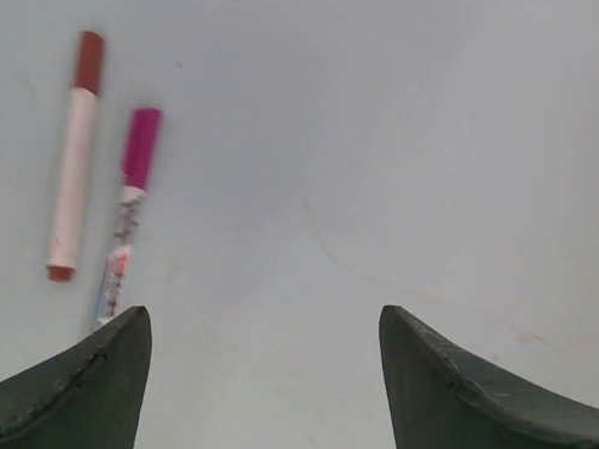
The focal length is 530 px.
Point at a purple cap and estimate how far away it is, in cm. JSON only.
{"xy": [146, 121], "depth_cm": 25.3}
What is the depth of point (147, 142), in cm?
25.2
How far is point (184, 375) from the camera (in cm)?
25.1
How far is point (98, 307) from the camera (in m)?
0.241
